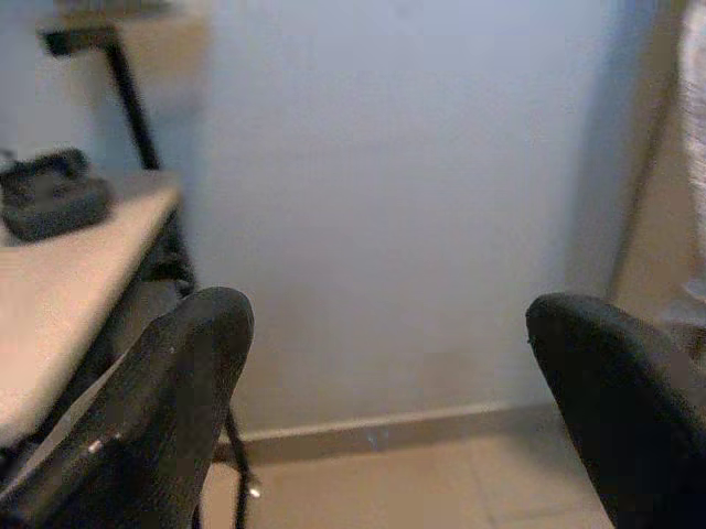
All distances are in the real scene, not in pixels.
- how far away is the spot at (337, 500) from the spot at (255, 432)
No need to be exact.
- 8 in
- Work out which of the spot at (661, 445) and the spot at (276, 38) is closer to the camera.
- the spot at (661, 445)
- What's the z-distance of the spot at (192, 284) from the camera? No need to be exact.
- 29 in
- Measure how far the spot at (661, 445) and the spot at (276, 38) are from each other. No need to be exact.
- 25 in
